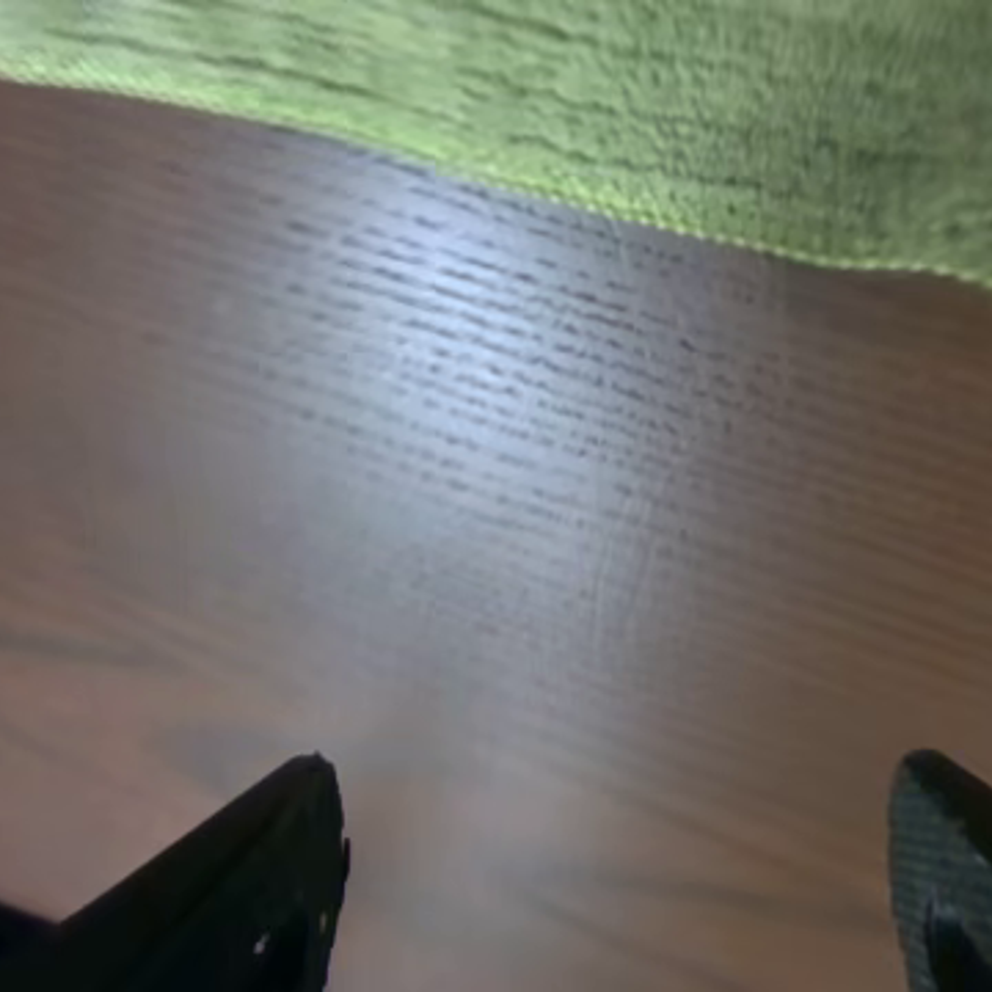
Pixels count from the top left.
estimated depth of the cloth located at (836,133):
5in.
the cloth located at (836,133) lateral side relative to the gripper:
Right.
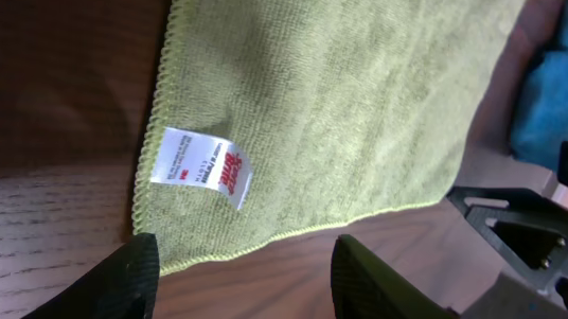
estimated depth of the white tag:
5in.
the blue cloth located at (544,127) lateral side relative to the gripper:
Right.
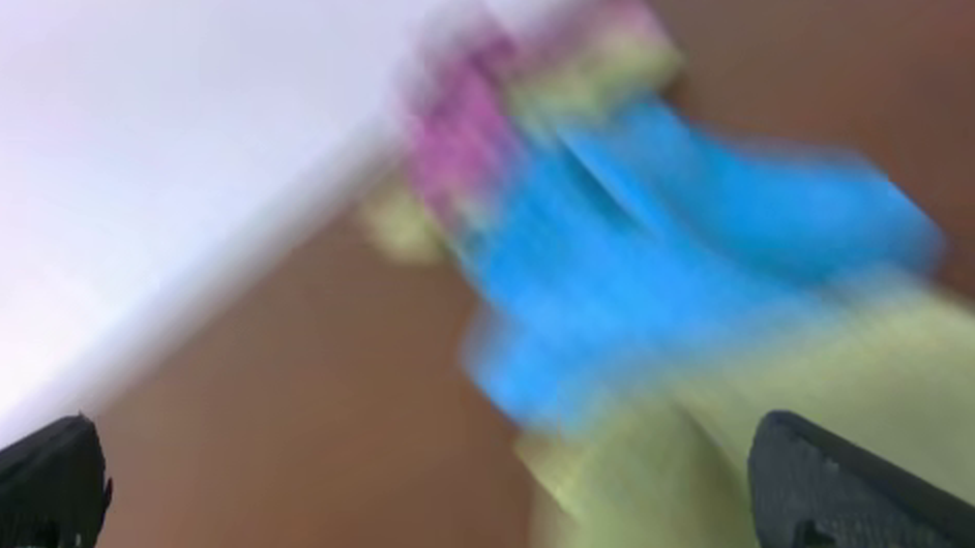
estimated depth of the blue cloth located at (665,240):
11in.
the blue cloth lateral side relative to the gripper:
Right.
